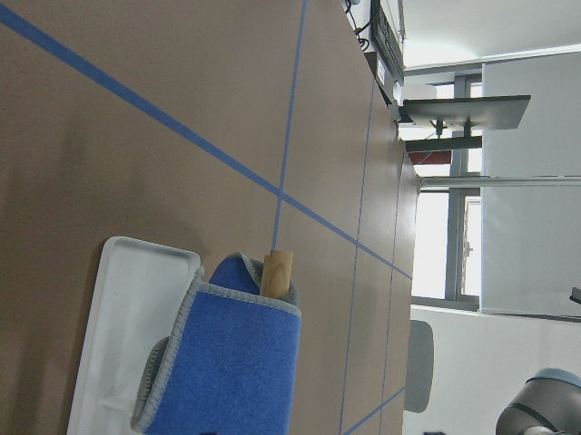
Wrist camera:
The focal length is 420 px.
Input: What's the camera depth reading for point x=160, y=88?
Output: 14.0 inches.
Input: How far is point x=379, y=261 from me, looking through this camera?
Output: 44.3 inches.
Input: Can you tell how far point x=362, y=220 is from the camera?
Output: 37.5 inches.
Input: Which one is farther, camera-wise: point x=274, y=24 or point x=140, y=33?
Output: Point x=274, y=24.
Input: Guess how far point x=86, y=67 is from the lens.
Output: 11.4 inches.
